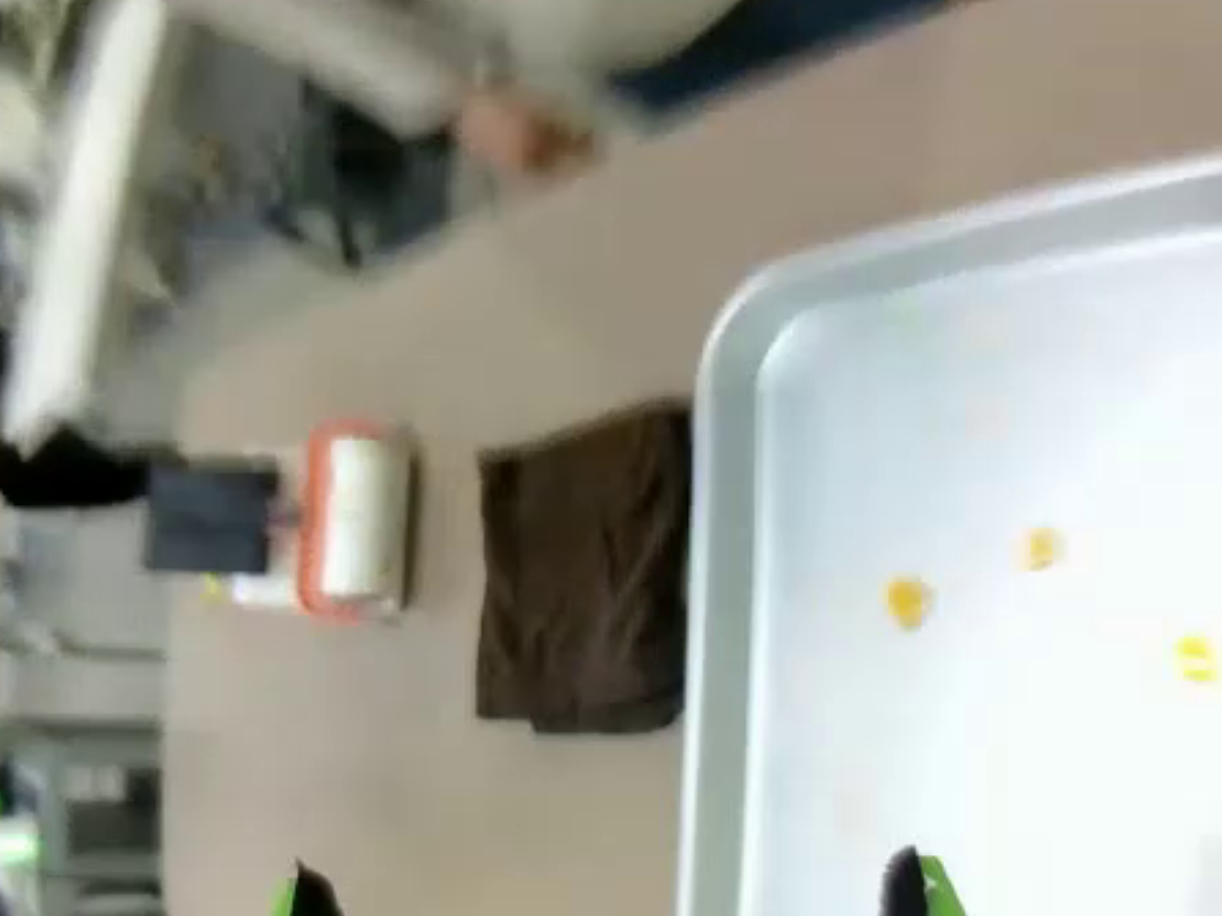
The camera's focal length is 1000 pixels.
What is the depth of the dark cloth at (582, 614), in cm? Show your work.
Physical size ~ 15.8 cm
Edges: (579, 732), (587, 429)
Size in pixels = sqrt((587 - 579)**2 + (732 - 429)**2) = 303 px
Distance = focal length * physical size / size in pixels = 1000 * 15.8 / 303 = 52.1 cm
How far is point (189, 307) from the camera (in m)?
3.313
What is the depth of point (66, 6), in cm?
284.6
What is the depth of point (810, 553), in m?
0.421
